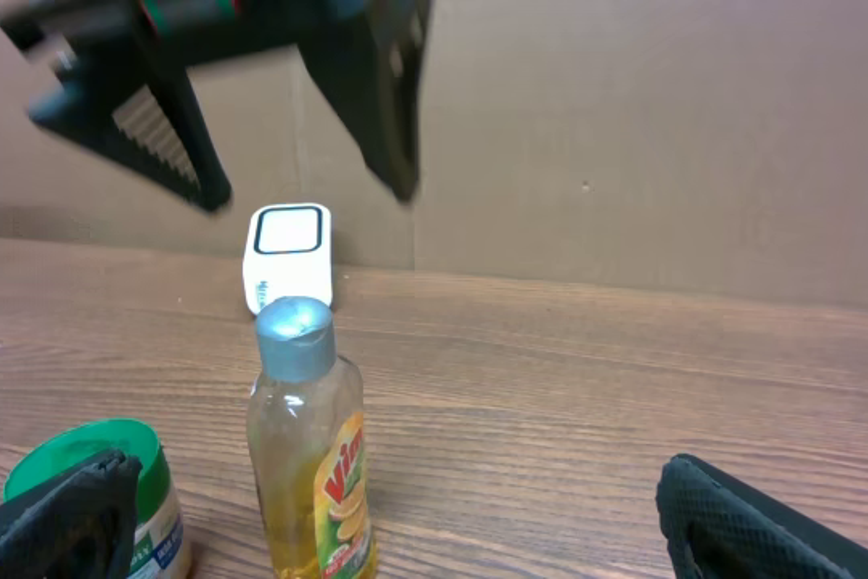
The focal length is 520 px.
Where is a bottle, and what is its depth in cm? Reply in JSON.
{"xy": [306, 410], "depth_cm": 21.1}
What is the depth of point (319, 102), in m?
0.608
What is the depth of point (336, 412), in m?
0.217
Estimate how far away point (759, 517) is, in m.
0.070
